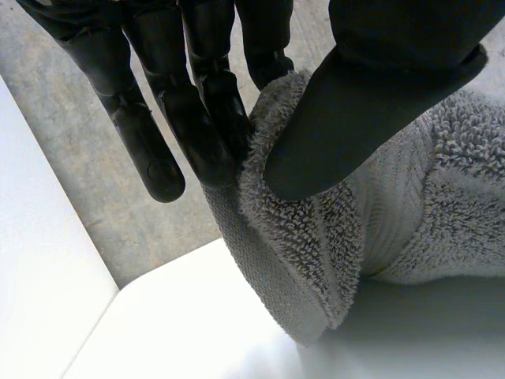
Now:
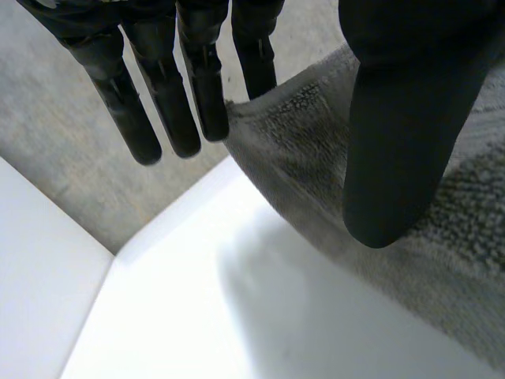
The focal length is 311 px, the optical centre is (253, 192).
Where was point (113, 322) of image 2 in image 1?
[113, 349]
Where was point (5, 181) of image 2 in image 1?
[58, 205]
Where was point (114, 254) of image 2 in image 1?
[120, 288]
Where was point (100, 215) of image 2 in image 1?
[119, 251]
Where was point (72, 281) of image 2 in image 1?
[83, 303]
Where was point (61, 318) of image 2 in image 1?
[70, 334]
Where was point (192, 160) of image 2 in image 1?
[208, 224]
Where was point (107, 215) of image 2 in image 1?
[125, 252]
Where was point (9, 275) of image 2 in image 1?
[44, 287]
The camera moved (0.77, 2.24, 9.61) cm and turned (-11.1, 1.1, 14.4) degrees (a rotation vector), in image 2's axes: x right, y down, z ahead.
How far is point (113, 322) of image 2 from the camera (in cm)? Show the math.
Same point in image 1: (113, 349)
Lens distortion: small
Without the rotation = (113, 349) rotated by (11.1, -1.1, -14.4) degrees = (151, 308)
Parallax in x = 151 − 113 = 38 px
Pixels from centre = 151 − 253 = -102 px
Depth = (focal length × move right − pixels from centre × move ahead) ÷ parallax = (311 × 0.77 − (-102) × 9.61) ÷ 38 = (239.47 − (-980.22)) ÷ 38 = 1219.69 ÷ 38 = 32.1 cm
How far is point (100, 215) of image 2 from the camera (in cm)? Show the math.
Same point in image 1: (119, 251)
Lens distortion: small
Without the rotation = (119, 251) rotated by (11.1, -1.1, -14.4) degrees = (127, 222)
Parallax in x = 127 − 100 = 27 px
Pixels from centre = 127 − 253 = -126 px
Depth = (focal length × move right − pixels from centre × move ahead) ÷ parallax = (311 × 0.77 − (-126) × 9.61) ÷ 27 = (239.47 − (-1210.86)) ÷ 27 = 1450.33 ÷ 27 = 53.7 cm
